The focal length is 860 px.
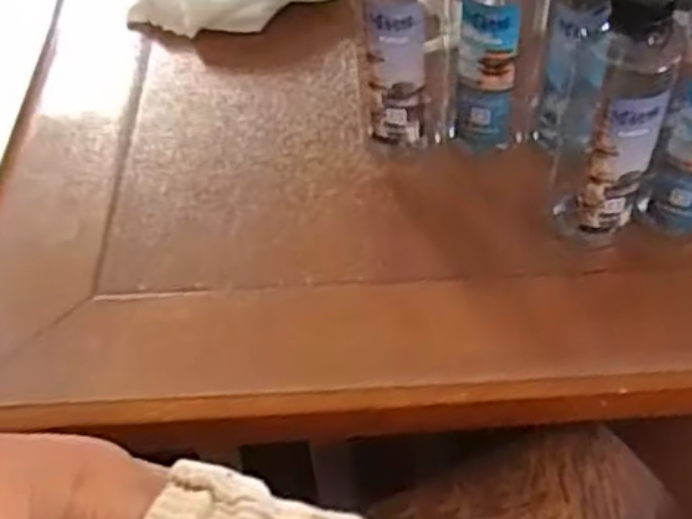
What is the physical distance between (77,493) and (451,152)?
1.098 ft

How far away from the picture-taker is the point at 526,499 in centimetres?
47.5

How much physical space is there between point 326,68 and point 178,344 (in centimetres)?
23.3

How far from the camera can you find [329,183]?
560 millimetres

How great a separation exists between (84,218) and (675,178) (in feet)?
1.166

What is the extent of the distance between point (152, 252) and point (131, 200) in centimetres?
4.5

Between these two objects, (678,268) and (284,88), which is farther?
(284,88)

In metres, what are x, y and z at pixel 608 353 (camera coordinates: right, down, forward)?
(0.156, 0.056, 0.504)

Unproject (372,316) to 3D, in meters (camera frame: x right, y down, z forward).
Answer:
(0.016, 0.033, 0.508)

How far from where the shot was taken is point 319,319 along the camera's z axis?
19.93 inches

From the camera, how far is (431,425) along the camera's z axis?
48.4 cm

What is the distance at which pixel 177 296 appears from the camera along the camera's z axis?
20.42 inches

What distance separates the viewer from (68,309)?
51.4 centimetres

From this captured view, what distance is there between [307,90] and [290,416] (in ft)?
0.791

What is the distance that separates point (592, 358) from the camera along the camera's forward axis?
503 mm

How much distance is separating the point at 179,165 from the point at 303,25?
0.162 meters

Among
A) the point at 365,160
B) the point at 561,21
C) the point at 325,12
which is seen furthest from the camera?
the point at 325,12

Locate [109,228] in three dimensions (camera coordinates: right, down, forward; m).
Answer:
(-0.141, -0.020, 0.550)

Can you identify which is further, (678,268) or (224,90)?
(224,90)

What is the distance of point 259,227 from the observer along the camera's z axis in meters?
0.545

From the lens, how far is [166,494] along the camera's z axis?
318 mm

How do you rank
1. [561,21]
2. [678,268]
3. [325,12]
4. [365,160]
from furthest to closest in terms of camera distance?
1. [325,12]
2. [365,160]
3. [678,268]
4. [561,21]

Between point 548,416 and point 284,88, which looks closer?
point 548,416
